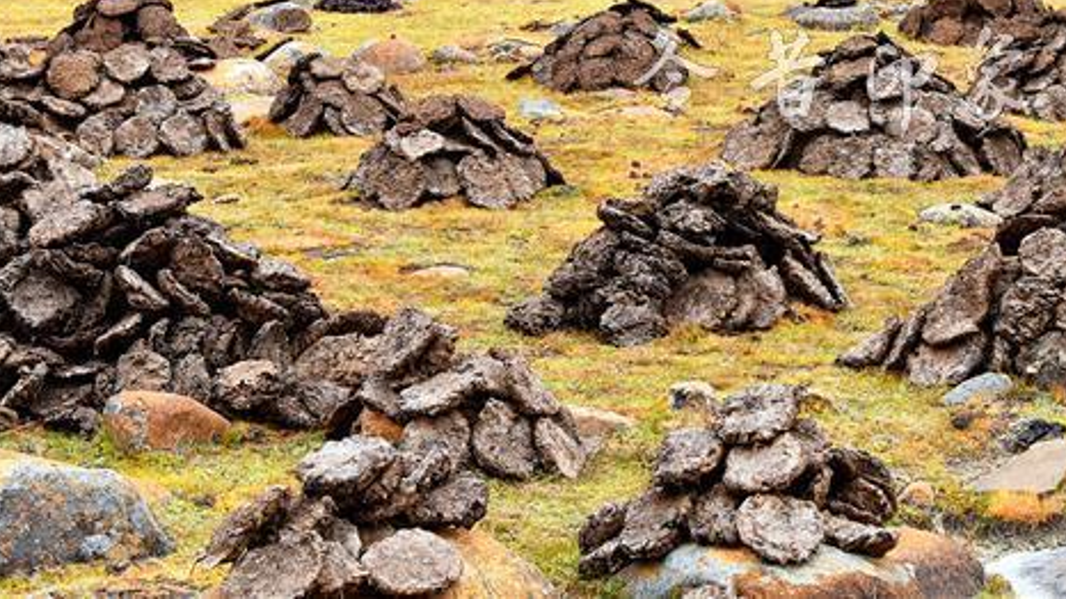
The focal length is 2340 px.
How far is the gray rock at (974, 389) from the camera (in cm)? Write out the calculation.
Endpoints: (944, 405), (1011, 377)
Real size ≈ 29.1 cm
Size in the image = √((1011 - 944)² + (405 - 377)²) = 73 px
Depth = focal length · real size / size in the image = 2340 · 29.1 / 73 = 932.8 cm
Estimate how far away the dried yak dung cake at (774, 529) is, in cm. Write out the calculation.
Endpoints: (735, 529), (824, 529)
Real size ≈ 26.8 cm
Size in the image = 824 - 735 = 89 px
Depth = focal length · real size / size in the image = 2340 · 26.8 / 89 = 704.6 cm
